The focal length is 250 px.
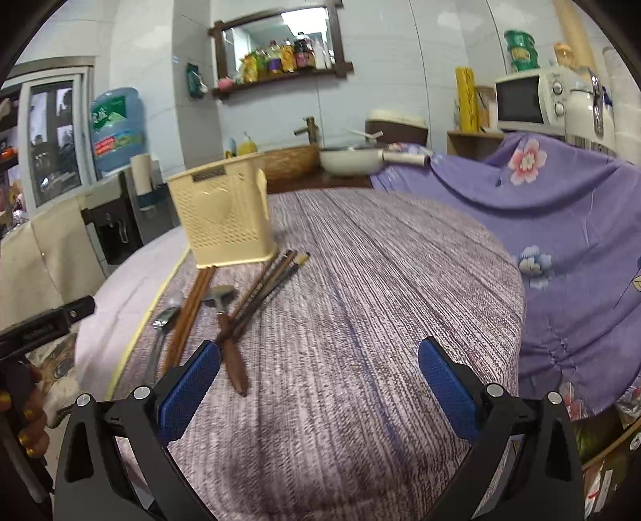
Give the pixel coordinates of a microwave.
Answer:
[529,98]

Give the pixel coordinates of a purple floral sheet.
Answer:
(561,224)

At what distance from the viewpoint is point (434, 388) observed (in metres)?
0.089

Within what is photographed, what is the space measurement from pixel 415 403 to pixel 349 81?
1.383 metres

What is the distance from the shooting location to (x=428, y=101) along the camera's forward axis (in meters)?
1.006

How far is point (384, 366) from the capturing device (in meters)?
0.172

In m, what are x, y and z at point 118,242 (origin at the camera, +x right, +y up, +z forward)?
(-0.927, 0.126, 0.843)

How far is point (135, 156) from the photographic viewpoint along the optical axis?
0.690 m

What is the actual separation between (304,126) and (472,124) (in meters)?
0.876

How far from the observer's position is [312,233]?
1.399 ft

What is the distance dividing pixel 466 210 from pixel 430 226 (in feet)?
1.214

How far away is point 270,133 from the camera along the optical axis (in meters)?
1.186

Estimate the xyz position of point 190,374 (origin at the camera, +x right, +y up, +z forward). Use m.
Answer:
(-0.050, -0.040, 0.078)

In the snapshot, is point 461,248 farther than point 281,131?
No

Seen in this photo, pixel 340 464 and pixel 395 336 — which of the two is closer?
pixel 340 464

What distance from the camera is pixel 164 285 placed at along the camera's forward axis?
0.328 metres

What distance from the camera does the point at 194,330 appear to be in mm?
233

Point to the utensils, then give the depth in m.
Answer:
(221, 306), 0.262 m

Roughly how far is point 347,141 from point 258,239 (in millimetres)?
1083

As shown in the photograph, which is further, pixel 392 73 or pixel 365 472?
pixel 392 73
